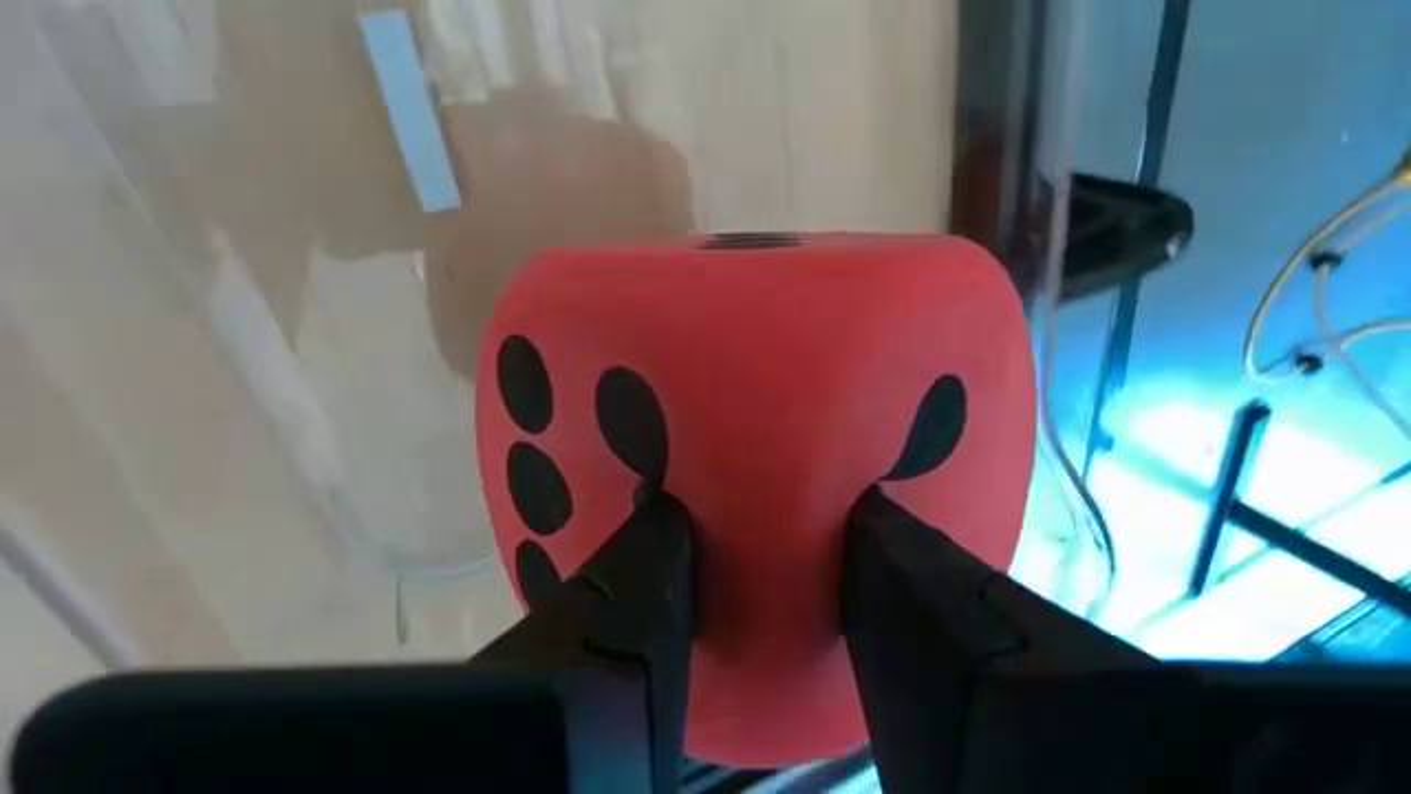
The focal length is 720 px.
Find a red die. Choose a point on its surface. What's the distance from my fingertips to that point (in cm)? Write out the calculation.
Where the fingertips would meet: pixel (768, 520), depth ≈ 10.9 cm
Red die: pixel (761, 420), depth ≈ 9.1 cm
Ahead = object depth - fingertip depth = 9.1 - 10.9 = -1.8 cm
Right of the fingertips ≈ -0.3 cm
Down from the fingertips ≈ -1.6 cm
Distance = √(ahead² + right² + down²) = √((-1.8)² + (-0.3)² + (-1.6)²) = 2.4 cm
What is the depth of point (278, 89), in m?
0.145
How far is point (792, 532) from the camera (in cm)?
9.2
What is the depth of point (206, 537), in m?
0.176
